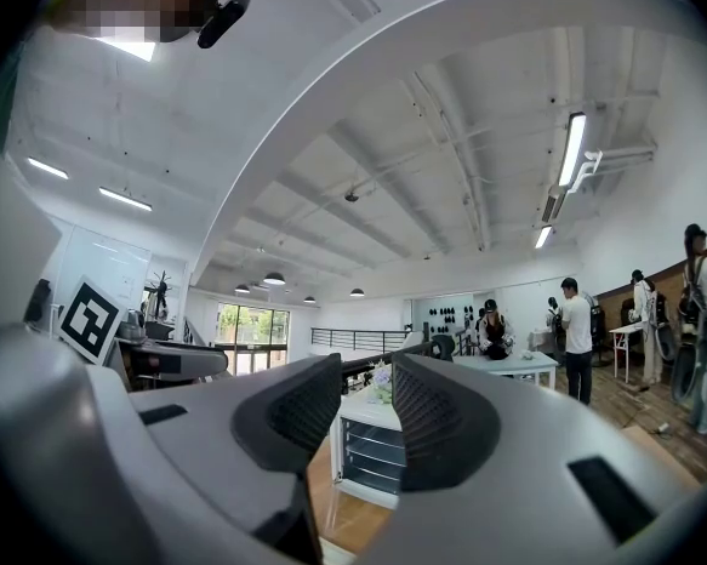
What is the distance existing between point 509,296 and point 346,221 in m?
5.344

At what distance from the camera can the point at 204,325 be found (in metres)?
6.521

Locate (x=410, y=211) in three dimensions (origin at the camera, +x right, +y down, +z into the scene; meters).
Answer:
(1.241, -1.553, 3.700)

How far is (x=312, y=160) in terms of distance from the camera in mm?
2675

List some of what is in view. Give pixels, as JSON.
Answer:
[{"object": "oven", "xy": [371, 449]}]

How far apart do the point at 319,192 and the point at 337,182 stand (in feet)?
1.699

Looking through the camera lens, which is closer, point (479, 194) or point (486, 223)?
point (479, 194)

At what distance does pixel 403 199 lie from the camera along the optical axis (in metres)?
3.445

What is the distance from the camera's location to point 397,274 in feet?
22.643

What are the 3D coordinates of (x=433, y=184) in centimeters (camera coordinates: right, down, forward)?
(148.4, -182.0, 294.5)

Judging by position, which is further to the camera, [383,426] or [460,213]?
[460,213]

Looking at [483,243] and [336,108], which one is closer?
[336,108]

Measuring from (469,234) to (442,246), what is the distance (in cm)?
97.2

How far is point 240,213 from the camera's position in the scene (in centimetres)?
154.6

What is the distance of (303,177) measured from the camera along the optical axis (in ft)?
10.186

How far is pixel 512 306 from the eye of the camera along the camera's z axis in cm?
442.9

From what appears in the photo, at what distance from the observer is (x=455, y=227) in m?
4.373

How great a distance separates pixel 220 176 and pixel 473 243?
275.49 inches
